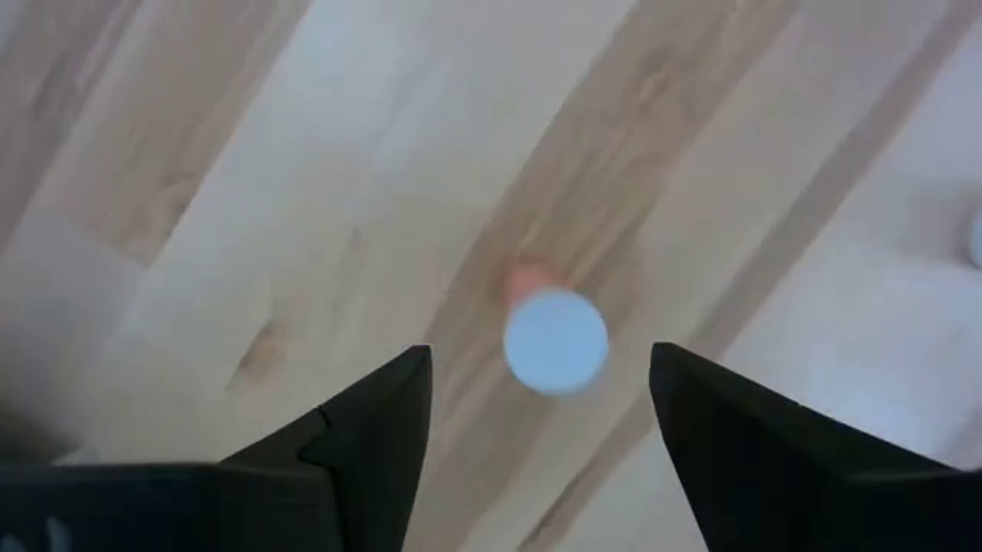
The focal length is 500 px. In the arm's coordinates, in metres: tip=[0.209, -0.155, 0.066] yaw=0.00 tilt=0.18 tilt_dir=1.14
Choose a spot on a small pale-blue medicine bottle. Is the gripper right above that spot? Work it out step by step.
Small pale-blue medicine bottle: pixel (556, 341)
Where the gripper would land: (531, 345)
Error right in the image ~ 0.006 m
Error up in the image ~ 0.001 m
Image right, in the arm's axes = (cos(yaw), sin(yaw)) = (cos(0.00), sin(0.00)) = (1.000, 0.000)
Image up, in the arm's axes = (-sin(yaw), cos(yaw)) = (0.000, 1.000)
Move = error right * image right + error up * image up = 0.006 * (1.000, 0.000) + 0.001 * (0.000, 1.000) = (0.006, 0.001) m
New position = tip + move = (0.209, -0.155) + (0.006, 0.001) = (0.215, -0.154) m
Length of the move = sqrt(0.006**2 + 0.001**2) = 0.006 m
Lined up (within 0.02 m)? 0.006 < 0.02, so yes
